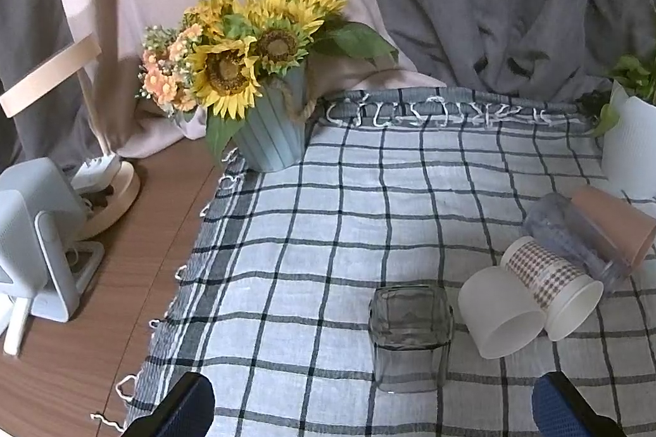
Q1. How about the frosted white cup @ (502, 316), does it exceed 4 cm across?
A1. yes

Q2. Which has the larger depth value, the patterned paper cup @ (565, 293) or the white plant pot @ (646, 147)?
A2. Between the patterned paper cup @ (565, 293) and the white plant pot @ (646, 147), the more distant from the lens is the white plant pot.

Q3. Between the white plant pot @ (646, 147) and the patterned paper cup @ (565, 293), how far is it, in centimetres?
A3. Between the patterned paper cup @ (565, 293) and the white plant pot @ (646, 147), the distance is 28.4 cm.

